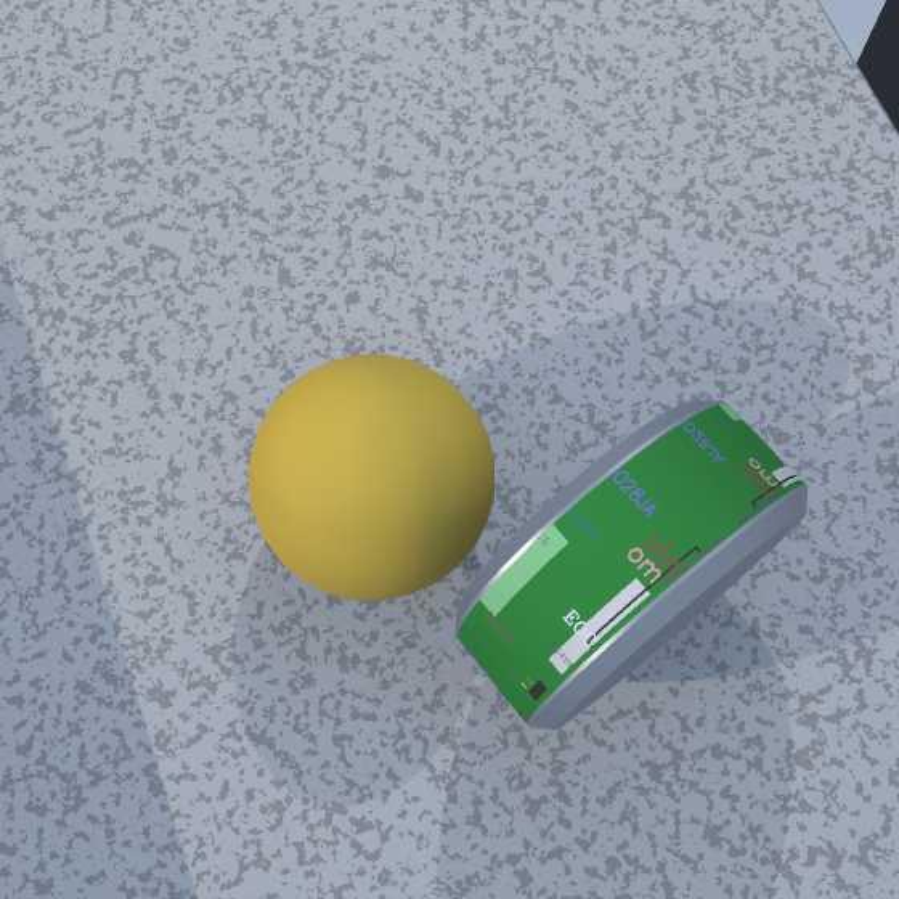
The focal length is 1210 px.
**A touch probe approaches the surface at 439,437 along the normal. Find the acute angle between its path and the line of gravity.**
36 degrees

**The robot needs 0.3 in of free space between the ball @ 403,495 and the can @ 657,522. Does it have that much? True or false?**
true

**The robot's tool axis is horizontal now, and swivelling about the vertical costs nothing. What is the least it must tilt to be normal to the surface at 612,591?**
65 degrees

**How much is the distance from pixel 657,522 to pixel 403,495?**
2.4 in

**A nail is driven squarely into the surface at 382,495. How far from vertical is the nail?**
25 degrees

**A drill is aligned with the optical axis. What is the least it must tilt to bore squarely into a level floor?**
19 degrees

